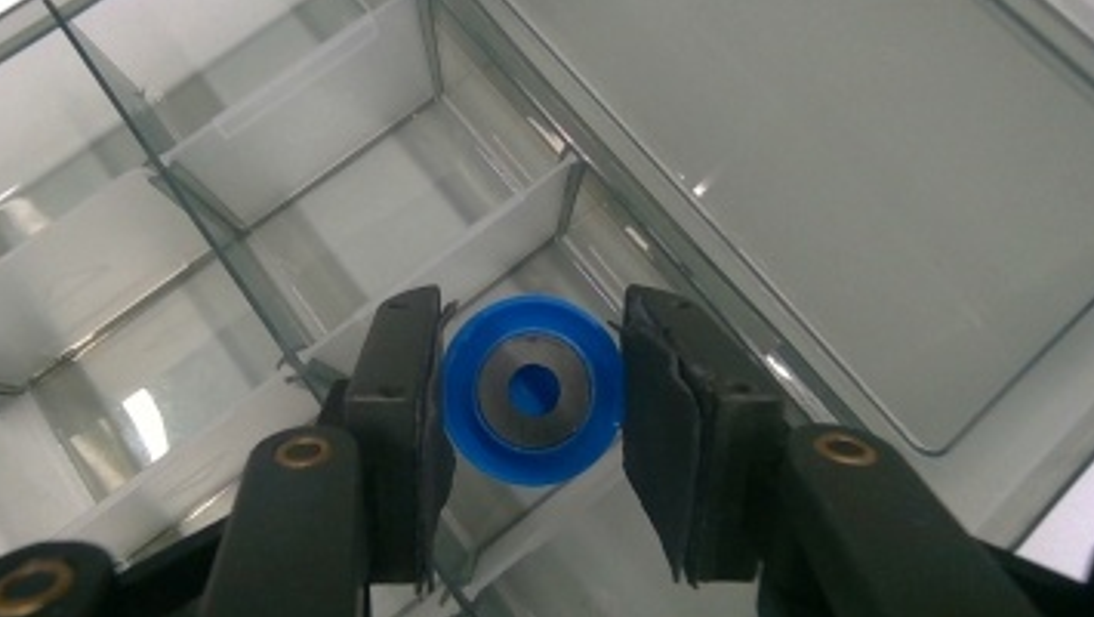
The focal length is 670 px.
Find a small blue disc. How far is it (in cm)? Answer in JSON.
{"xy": [479, 411], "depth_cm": 9.4}
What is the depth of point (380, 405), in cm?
6.3
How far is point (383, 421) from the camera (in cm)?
6.3
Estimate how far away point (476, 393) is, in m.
0.09
